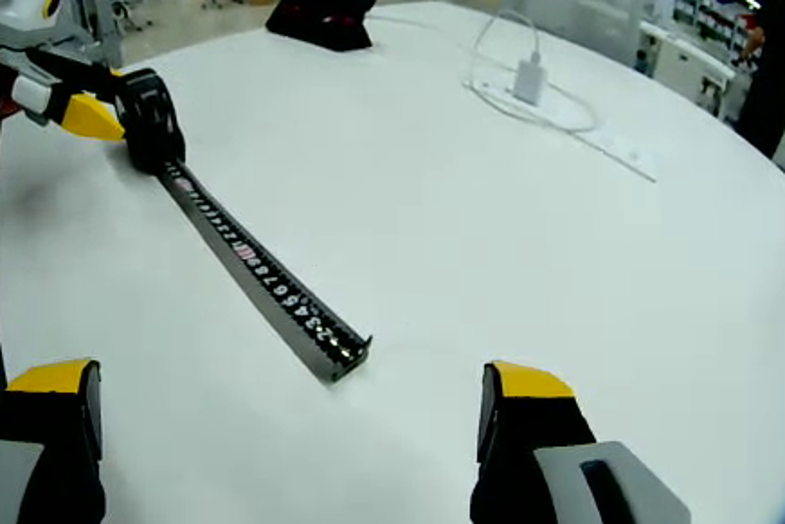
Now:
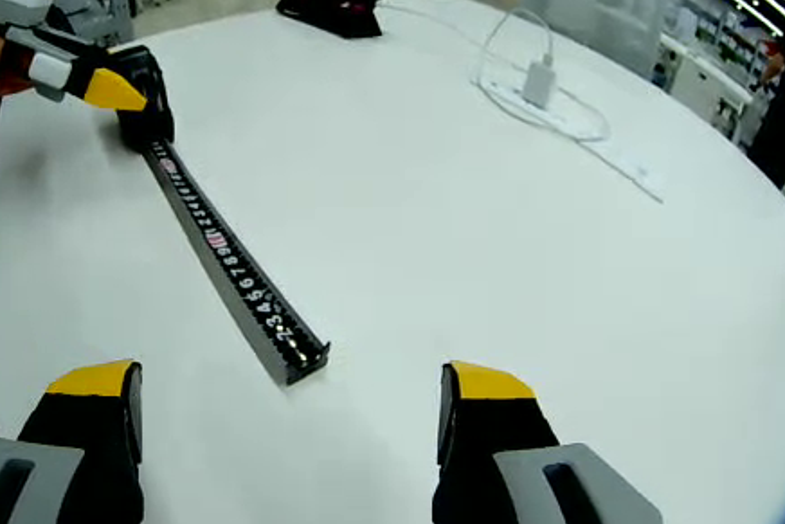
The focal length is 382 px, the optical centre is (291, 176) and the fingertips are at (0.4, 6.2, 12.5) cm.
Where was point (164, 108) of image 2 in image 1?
[174, 129]
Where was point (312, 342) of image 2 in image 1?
[353, 339]
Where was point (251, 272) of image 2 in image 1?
[283, 280]
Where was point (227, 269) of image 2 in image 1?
[260, 278]
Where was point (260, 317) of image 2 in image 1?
[299, 320]
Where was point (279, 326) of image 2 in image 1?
[319, 327]
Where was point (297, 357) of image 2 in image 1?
[341, 354]
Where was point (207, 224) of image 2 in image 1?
[233, 237]
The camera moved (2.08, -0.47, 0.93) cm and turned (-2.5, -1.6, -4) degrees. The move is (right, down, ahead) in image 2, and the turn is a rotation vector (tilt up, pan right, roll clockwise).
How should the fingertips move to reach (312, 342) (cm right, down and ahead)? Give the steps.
Match in image 1: (353, 339)
Lens distortion: small
With the camera's turn undone = (353, 339) rotated by (2.5, 1.6, 4) degrees = (352, 325)
Parallax in x = 352 - 312 = 40 px
Pixels from centre = 352 - 291 = 61 px
Depth = (focal length * move right - pixels from centre * move ahead) / parallax = (382 * 2.08 - 61 * 0.93) / 40 = (794.56 - 56.73) / 40 = 737.83 / 40 = 18.4 cm
Right of the camera ≈ 1.1 cm
Down from the camera ≈ 8.6 cm
Offset = (right, down, depth) - fingertips = (1.1, 8.6, 18.4) - (0.4, 6.2, 12.5) = (0.7, 2.4, 5.9) cm
Between the fingers? no
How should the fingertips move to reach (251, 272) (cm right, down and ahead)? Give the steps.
Match in image 1: (283, 280)
Lens distortion: small
With the camera's turn undone = (283, 280) rotated by (2.5, 1.6, 4) degrees = (287, 262)
Parallax in x = 287 - 251 = 36 px
Pixels from centre = 287 - 291 = -4 px
Depth = (focal length * move right - pixels from centre * move ahead) / parallax = (382 * 2.08 - (-4) * 0.93) / 36 = (794.56 - (-3.72)) / 36 = 798.28 / 36 = 22.2 cm
Right of the camera ≈ -2.4 cm
Down from the camera ≈ 5.8 cm
Offset = (right, down, depth) - fingertips = (-2.4, 5.8, 22.2) - (0.4, 6.2, 12.5) = (-2.8, -0.4, 9.7) cm
Between the fingers? no
